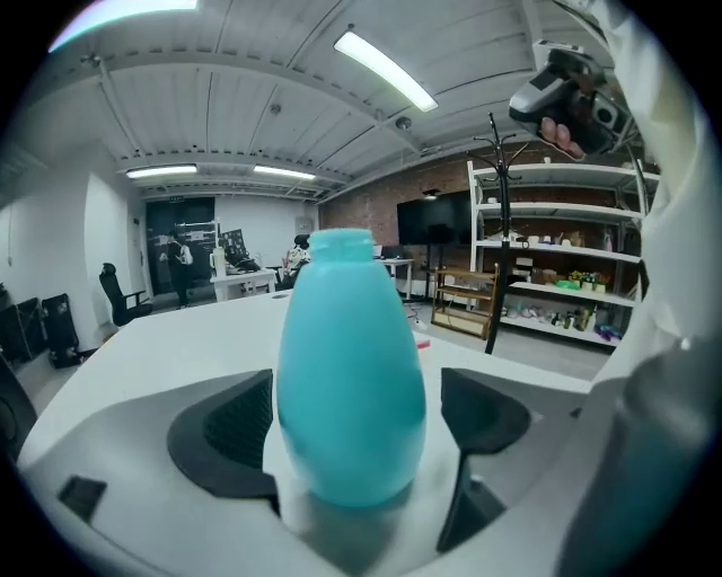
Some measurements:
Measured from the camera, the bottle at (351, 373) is 5 cm away.
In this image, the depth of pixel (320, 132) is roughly 228 cm.
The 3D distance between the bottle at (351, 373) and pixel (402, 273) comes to 350 cm.
